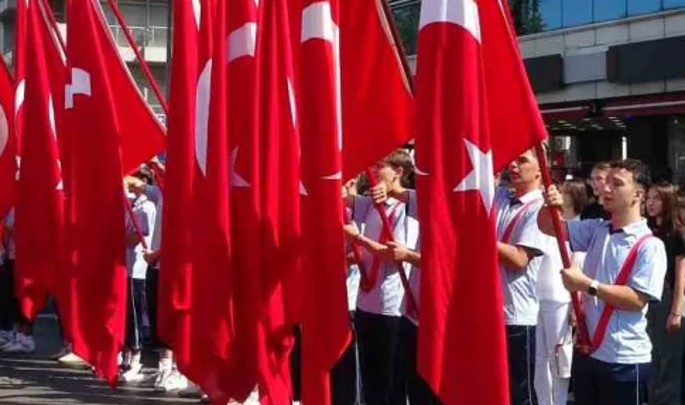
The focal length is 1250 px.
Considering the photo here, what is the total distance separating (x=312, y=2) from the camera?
7.60m

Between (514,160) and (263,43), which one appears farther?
(263,43)

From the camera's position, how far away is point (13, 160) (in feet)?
42.3

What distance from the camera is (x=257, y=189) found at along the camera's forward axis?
8.21m

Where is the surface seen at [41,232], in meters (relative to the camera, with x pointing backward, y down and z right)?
(-11.40, 0.26, -2.70)

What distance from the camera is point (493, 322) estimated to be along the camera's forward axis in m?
6.27

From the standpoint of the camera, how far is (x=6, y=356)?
1380 centimetres

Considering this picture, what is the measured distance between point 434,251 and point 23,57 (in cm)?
653

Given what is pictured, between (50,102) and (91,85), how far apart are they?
1.32 metres

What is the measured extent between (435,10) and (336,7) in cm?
140

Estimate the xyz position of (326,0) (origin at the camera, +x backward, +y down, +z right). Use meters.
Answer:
(-7.57, -1.23, -0.09)

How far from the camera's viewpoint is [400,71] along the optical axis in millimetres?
7554

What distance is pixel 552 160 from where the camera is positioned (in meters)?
28.6

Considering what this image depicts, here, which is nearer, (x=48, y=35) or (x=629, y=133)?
(x=48, y=35)

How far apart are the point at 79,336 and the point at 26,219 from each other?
4.89ft

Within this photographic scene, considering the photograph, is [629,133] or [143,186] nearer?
[143,186]

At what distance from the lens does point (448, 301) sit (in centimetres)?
640

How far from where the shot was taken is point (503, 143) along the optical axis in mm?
6467

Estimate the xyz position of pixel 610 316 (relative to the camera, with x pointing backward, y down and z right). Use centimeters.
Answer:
(-631, 58, 137)

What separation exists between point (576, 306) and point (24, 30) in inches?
277

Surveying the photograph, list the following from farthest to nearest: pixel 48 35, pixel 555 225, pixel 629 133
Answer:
pixel 629 133, pixel 48 35, pixel 555 225

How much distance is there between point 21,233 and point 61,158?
85 centimetres

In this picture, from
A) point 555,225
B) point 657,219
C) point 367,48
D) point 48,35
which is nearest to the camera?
point 555,225
